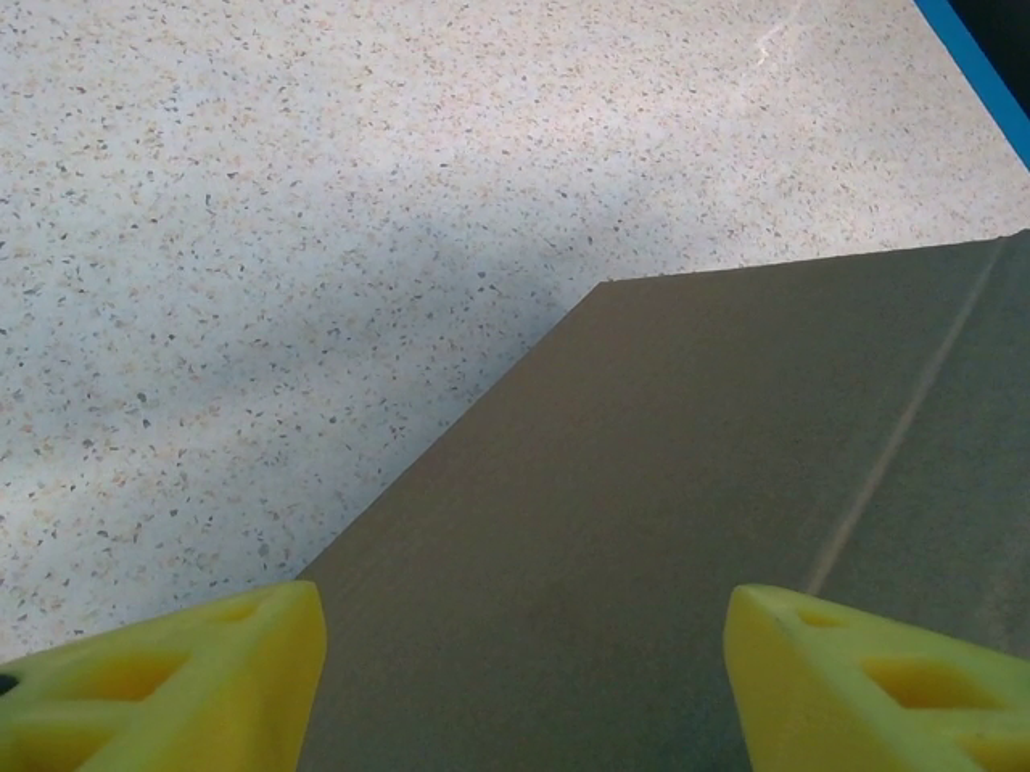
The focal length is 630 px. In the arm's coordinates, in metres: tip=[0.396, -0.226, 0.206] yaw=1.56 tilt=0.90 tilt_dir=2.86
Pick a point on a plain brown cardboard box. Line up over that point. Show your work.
Plain brown cardboard box: at (802, 425)
Spot straight below the gripper: (426, 622)
Gap right in the picture ≈ 0.084 m
Gap up in the picture ≈ 0.046 m
Picture right, in the arm's axes = (cos(yaw), sin(yaw)) = (cos(1.56), sin(1.56)) = (0.011, 1.000)
Picture up, in the arm's axes = (-sin(yaw), cos(yaw)) = (-1.000, 0.011)
Move = gap right × picture right + gap up × picture up = 0.084 × (0.011, 1.000) + 0.046 × (-1.000, 0.011) = (-0.045, 0.085) m
Goal = tip + move = (0.396, -0.226) + (-0.045, 0.085) = (0.351, -0.141) m
Length of the move = √((-0.045)² + 0.085²) = 0.096 m
Lined up before the move (within 0.02 m)? 0.096 ≥ 0.02, so no
